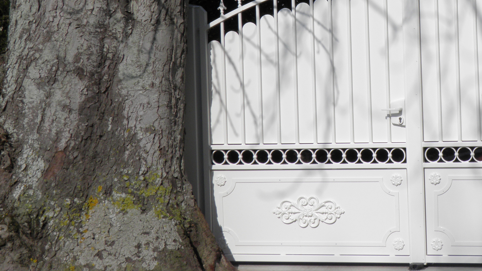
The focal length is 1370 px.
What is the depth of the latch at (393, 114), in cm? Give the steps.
Edge pixels: (399, 99), (399, 126)
Real size ≈ 17.9 cm
Size in pixels = 126 − 99 = 27 px
Distance = focal length × real size / size in pixels = 1370 × 17.9 / 27 = 908.3 cm
